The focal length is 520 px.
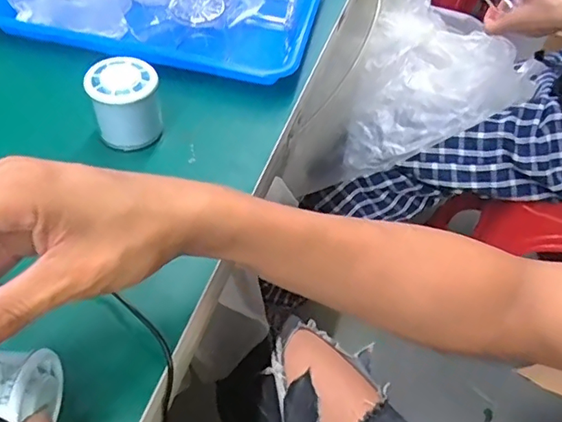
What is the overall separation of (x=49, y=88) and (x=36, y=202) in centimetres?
32.2

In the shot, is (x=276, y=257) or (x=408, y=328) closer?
(x=276, y=257)

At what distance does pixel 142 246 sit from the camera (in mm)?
247

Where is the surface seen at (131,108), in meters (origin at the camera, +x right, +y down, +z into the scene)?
(-0.120, -0.082, 0.413)

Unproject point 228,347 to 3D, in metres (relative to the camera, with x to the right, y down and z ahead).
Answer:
(-0.064, 0.167, 0.633)

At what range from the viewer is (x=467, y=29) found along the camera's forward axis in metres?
1.032

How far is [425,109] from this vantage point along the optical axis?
0.790 m

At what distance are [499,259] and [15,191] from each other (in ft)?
0.949

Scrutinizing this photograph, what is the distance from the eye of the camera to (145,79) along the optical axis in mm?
418

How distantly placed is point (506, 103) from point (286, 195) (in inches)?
15.55

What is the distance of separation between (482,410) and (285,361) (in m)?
0.672

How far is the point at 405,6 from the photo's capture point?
0.827 m

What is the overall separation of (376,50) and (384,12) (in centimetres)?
5.9

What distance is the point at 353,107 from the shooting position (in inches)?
33.85

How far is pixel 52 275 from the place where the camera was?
0.226m

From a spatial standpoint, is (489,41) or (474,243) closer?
(474,243)

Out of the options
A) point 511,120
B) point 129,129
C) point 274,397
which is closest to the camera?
point 129,129

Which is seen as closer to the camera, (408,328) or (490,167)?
(408,328)

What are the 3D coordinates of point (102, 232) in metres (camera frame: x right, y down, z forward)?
(-0.081, 0.010, 0.234)

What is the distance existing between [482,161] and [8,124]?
652 mm

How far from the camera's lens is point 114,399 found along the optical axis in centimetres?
32.1

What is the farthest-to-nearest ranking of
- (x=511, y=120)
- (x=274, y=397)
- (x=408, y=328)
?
(x=511, y=120) > (x=274, y=397) > (x=408, y=328)

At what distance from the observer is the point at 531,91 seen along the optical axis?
823 mm
